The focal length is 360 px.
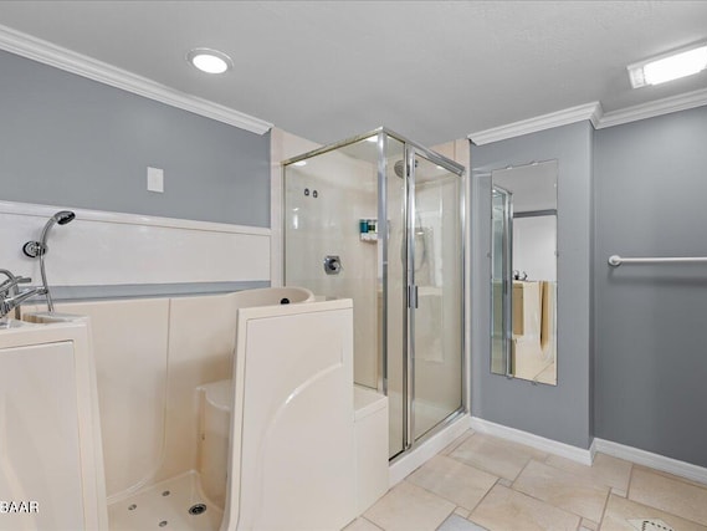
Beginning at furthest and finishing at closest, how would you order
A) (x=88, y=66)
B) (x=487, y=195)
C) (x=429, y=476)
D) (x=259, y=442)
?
(x=487, y=195) > (x=429, y=476) > (x=88, y=66) > (x=259, y=442)

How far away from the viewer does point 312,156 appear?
7.69 ft

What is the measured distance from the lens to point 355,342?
2177 mm

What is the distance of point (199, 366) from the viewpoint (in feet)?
6.12

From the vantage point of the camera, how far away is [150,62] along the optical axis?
162 cm

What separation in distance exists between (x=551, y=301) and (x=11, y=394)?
2.59 meters

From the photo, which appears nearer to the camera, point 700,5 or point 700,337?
point 700,5

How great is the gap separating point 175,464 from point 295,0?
83.5 inches

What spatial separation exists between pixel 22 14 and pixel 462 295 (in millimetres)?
2765

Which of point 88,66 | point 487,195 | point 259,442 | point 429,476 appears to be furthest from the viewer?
point 487,195

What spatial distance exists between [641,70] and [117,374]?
9.32 feet

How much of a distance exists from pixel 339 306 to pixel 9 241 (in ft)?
4.55

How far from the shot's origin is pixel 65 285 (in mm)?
1508

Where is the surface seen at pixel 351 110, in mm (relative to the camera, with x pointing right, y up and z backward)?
(-20, 939, -2160)

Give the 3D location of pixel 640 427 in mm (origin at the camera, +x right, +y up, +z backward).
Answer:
(1710, -967, -2230)

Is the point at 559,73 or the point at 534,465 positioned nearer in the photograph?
the point at 559,73

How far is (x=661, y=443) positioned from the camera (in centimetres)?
217

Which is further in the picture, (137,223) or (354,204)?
(354,204)

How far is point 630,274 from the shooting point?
7.38ft

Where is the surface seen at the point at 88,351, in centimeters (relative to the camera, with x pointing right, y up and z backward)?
(-66, -21, -86)

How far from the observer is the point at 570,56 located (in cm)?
169

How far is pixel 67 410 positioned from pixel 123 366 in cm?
87

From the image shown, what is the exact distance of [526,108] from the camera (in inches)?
87.5
